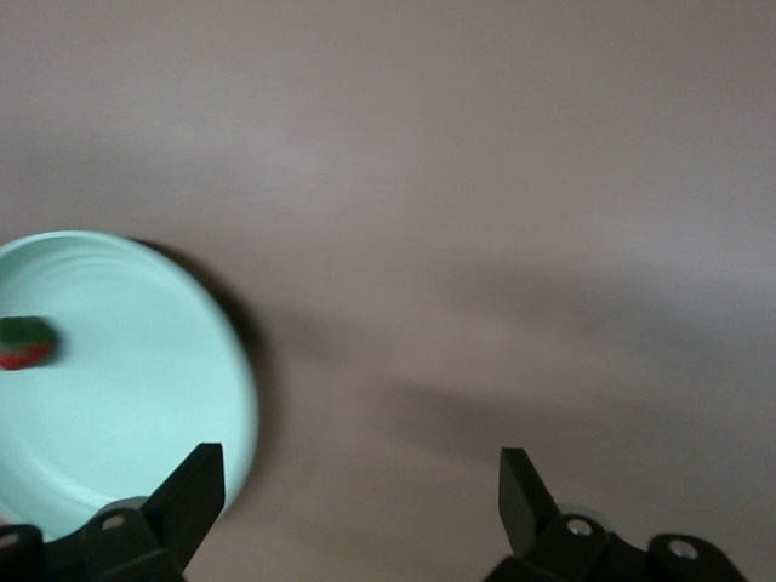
<question>To put the plate at pixel (147,381) at the image centre by sliding the object itself, should it move right or left?</question>
<answer>right</answer>
<question>Which way should the gripper move sideways to back away from the strawberry at pixel (28,338), left or right, from the camera's view?</question>
<answer>right</answer>
<question>If something struck the plate at pixel (147,381) on its left as seen in the photo, would the plate at pixel (147,381) move toward the edge or the middle of the frame?</question>
<answer>the middle</answer>
<question>With sorted(objs, key=lambda o: o.x), would the strawberry at pixel (28,338) appear before or after a detection at the image's centre column?</question>
<answer>before</answer>
